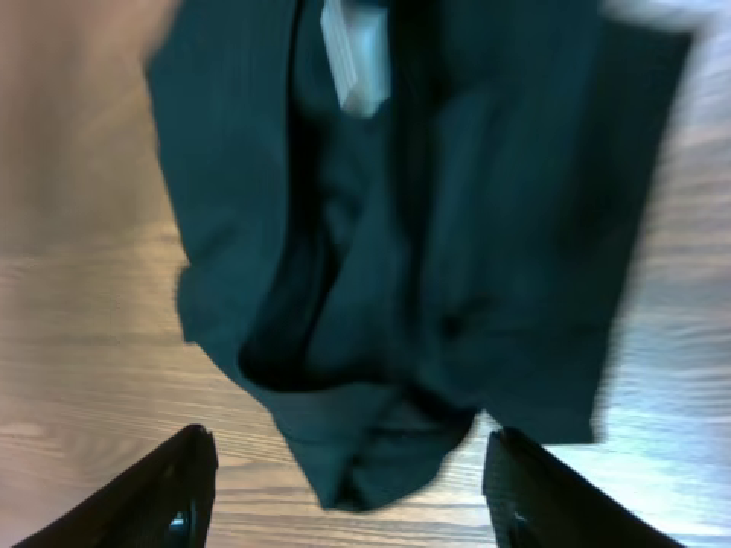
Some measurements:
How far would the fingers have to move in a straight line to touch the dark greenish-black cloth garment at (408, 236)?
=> Approximately 0.129 metres.
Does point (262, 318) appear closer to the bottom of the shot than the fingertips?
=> No.
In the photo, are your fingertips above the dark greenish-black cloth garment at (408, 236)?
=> No.
